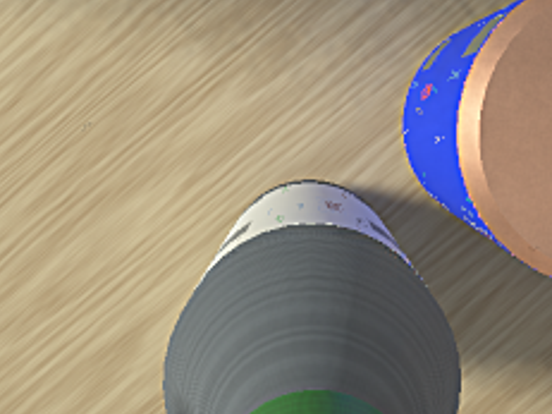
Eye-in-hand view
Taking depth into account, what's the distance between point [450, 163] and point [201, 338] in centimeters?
8.0 centimetres
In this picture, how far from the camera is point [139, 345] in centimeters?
29.8 centimetres
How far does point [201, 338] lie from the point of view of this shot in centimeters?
14.8 centimetres
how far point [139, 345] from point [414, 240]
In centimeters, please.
10.9 centimetres
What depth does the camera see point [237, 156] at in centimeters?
28.8 centimetres
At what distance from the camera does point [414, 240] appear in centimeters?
28.9 centimetres
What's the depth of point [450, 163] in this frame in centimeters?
19.2 centimetres
